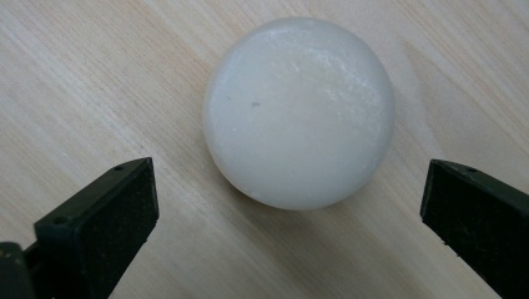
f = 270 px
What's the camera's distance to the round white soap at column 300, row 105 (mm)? 87 mm
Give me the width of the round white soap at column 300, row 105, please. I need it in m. 0.061 m
